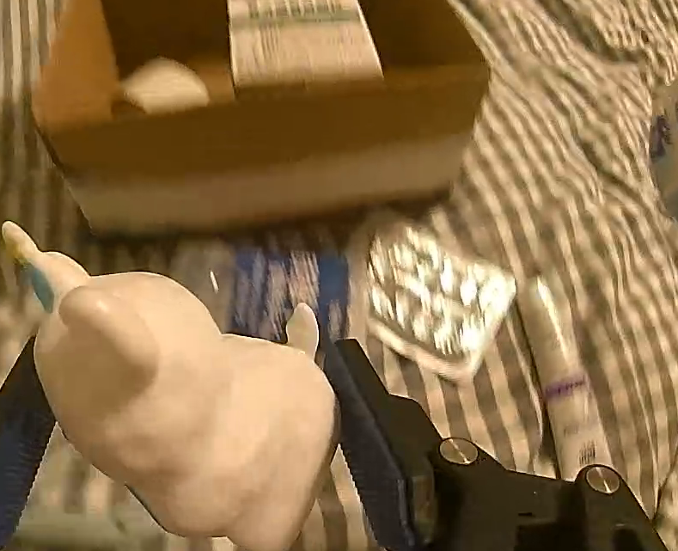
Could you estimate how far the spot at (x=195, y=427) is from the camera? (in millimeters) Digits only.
82

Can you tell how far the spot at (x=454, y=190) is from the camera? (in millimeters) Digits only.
331

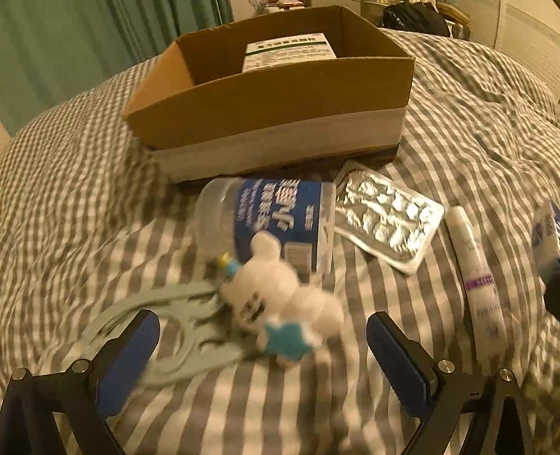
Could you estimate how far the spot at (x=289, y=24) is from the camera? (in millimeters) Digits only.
242

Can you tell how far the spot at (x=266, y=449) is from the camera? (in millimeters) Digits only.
83

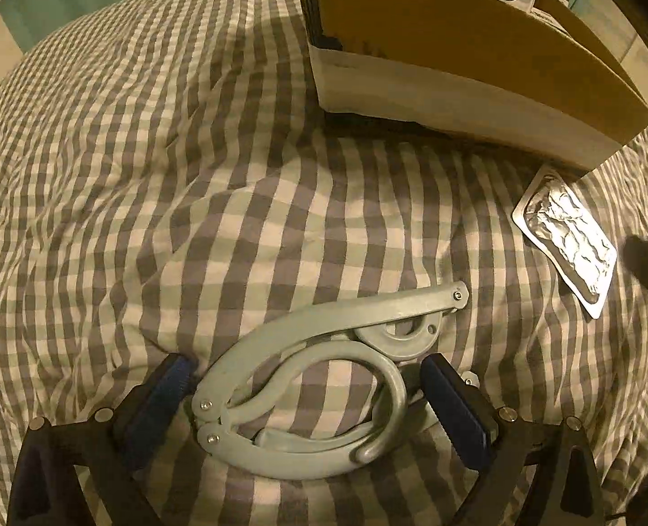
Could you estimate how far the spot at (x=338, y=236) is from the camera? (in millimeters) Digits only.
117

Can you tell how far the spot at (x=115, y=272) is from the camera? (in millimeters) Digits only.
115

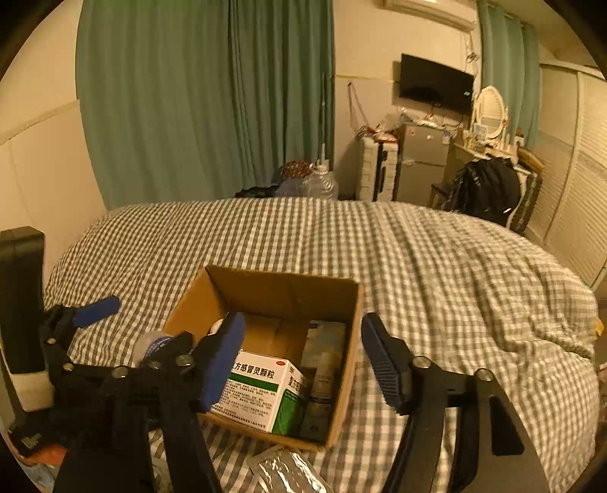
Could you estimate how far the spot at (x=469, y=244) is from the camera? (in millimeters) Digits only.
425

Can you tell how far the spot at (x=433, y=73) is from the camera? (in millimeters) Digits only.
1341

